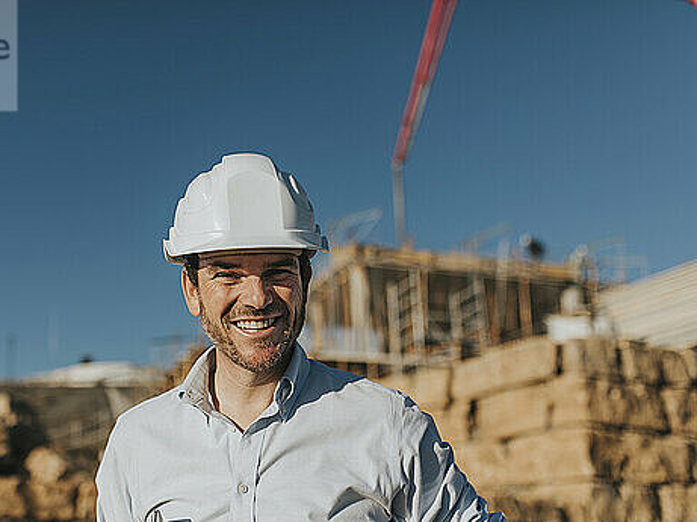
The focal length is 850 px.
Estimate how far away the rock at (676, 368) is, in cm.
746.5
